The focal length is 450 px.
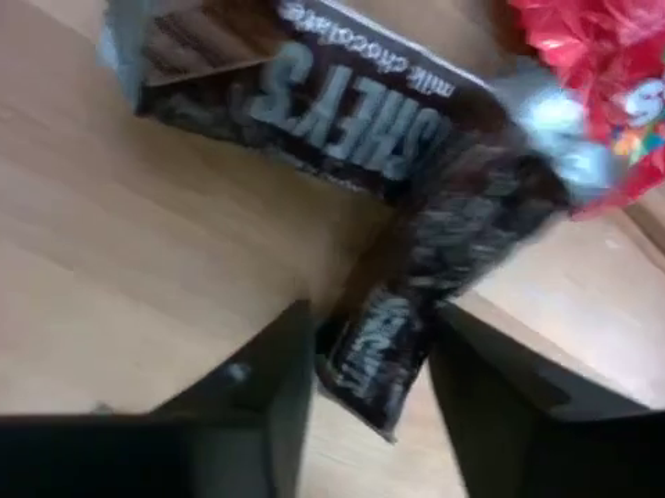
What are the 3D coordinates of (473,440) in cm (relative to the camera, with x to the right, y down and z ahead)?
(2.5, 3.4, 8.0)

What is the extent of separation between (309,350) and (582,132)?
0.060 meters

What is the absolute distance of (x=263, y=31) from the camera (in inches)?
2.57

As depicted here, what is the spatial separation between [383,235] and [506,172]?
0.030m

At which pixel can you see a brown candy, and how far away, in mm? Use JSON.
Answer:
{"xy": [409, 325], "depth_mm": 92}

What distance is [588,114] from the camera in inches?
3.58

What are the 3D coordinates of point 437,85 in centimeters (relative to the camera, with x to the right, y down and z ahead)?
(1.7, -2.7, 7.4)

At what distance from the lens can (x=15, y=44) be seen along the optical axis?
7.7 cm

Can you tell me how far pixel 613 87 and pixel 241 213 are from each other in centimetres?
8.0

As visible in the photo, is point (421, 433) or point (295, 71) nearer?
point (295, 71)

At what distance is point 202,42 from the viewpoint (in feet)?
0.215

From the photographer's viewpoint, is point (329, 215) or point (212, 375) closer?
point (212, 375)

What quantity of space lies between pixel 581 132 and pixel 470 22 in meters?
0.032

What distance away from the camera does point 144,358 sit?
10.9cm

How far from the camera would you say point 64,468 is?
0.115 ft

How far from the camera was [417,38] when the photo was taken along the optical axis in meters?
0.086

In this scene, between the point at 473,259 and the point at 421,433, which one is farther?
the point at 421,433

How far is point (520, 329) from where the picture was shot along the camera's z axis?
12.3cm
